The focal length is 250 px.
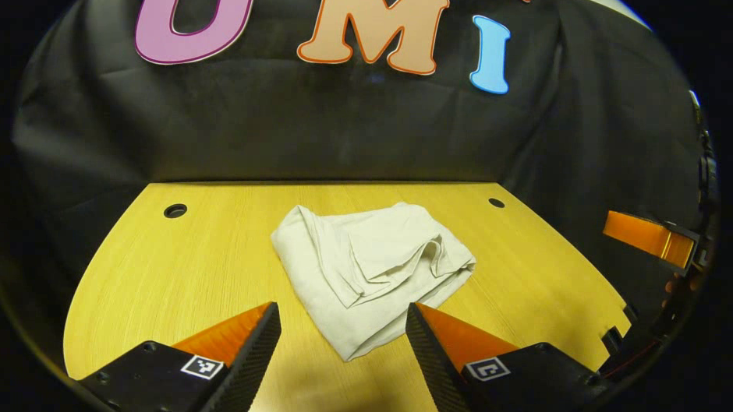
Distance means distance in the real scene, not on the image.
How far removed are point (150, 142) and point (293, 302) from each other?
45.0 centimetres

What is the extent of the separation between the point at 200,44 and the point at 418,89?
0.419 meters

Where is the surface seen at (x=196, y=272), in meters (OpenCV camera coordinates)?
(-0.243, 0.111, 0.286)

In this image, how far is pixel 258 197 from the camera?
46.5 centimetres

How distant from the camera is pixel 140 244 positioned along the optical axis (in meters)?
0.287

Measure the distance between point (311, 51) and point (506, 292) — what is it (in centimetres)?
56.7

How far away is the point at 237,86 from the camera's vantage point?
13.53 inches

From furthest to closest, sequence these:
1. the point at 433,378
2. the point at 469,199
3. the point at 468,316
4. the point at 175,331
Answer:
the point at 469,199 > the point at 468,316 > the point at 175,331 > the point at 433,378

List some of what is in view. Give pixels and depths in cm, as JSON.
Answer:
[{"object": "wooden table", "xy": [199, 269], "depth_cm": 29.3}, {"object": "black cloth wall", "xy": [285, 128], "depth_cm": 43.0}]

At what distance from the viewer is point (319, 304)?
26.9cm

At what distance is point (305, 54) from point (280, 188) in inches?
12.21

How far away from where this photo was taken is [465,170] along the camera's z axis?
633 mm

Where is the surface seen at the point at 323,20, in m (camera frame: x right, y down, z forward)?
(-0.063, -0.352, 0.301)

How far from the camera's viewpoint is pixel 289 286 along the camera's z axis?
1.031ft

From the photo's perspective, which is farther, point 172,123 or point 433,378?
point 172,123

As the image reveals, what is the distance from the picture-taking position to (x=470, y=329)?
0.109m

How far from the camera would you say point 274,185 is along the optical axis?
0.511 metres

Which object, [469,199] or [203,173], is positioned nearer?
[203,173]
